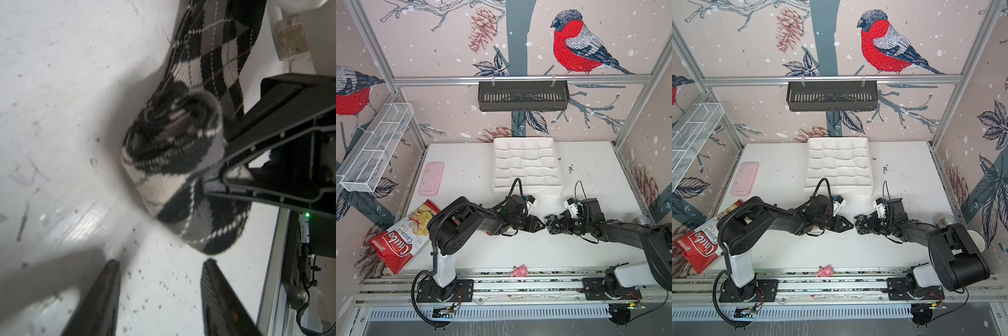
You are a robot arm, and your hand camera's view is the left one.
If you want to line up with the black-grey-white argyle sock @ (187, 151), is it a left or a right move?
right
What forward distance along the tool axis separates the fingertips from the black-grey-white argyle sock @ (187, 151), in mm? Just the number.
16
